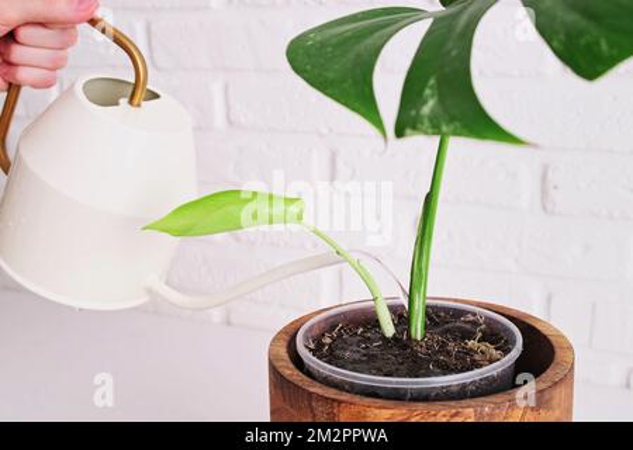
The distance from the camera to the long curved spout is 838 millimetres.
Along its longest axis, the wooden plant pot measures 192 millimetres.
A gripper closing on the green plant stem @ <425, 248> needs an opening of about 10 millimetres.
The estimated depth of the green plant stem @ <425, 248> from the camera is 839 millimetres.
A gripper closing on the small green leaf @ <229, 214> needs an opening of about 25 millimetres.
In the real world, the longest dimension of the small green leaf @ <229, 214> is about 104 millimetres.
